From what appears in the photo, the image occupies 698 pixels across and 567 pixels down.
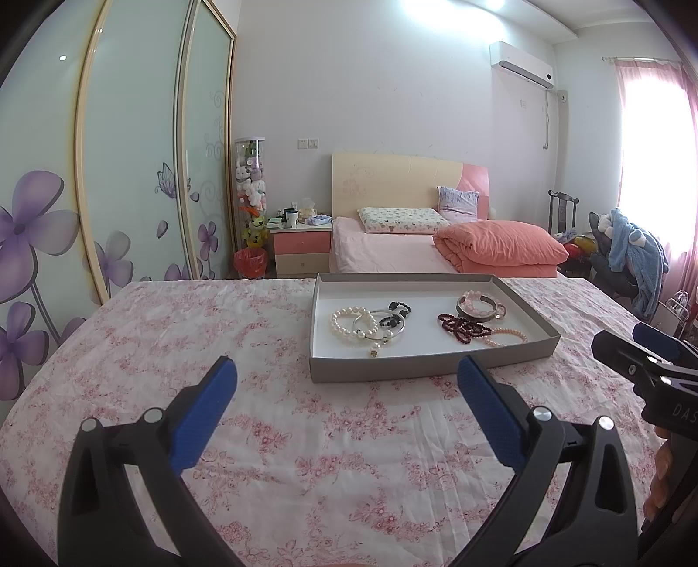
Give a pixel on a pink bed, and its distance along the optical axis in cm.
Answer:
(393, 249), 158.5 cm

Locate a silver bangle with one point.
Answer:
(388, 333)

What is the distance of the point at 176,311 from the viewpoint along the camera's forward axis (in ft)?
1.23

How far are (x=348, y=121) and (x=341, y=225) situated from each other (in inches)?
36.52

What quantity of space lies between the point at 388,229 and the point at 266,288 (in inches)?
59.40

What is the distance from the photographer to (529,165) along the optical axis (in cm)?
221.7

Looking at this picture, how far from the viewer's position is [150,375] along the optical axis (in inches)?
9.58

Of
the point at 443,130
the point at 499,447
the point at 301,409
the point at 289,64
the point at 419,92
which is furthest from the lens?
the point at 443,130

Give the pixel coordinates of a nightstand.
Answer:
(301,249)

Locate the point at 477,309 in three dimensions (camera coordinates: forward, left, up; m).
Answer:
(0.381, -0.200, -0.038)

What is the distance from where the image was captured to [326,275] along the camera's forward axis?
0.44 metres

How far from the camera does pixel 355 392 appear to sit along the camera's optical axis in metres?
0.26

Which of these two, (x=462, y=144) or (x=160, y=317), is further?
(x=462, y=144)

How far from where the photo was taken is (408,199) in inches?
86.73

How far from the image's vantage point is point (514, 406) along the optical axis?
0.06 m

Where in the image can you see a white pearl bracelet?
(345, 321)

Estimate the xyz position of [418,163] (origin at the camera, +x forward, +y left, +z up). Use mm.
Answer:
(2097, -606, 1046)

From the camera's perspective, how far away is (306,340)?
0.33m

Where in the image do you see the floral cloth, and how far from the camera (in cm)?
(306, 458), 18.4 cm

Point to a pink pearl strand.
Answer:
[508, 336]

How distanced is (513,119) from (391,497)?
3.12 metres

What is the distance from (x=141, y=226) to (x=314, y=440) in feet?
4.05

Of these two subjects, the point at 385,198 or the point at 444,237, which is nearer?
the point at 444,237
